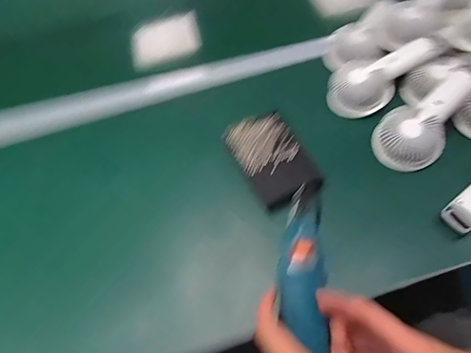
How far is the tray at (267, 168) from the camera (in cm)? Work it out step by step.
Edge pixels: (238, 122), (289, 203)
Actual span ~ 13.9 cm
Span in pixels = sqrt((289 - 238)**2 + (203 - 122)**2) = 96 px
Focal length ~ 390 px
Distance = focal length * actual span / span in pixels = 390 * 13.9 / 96 = 56.5 cm
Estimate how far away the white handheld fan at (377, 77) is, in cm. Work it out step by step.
Edge pixels: (328, 87), (448, 47)
Actual span ~ 19.7 cm
Span in pixels = sqrt((448 - 328)**2 + (87 - 47)**2) = 126 px
Distance = focal length * actual span / span in pixels = 390 * 19.7 / 126 = 61.0 cm
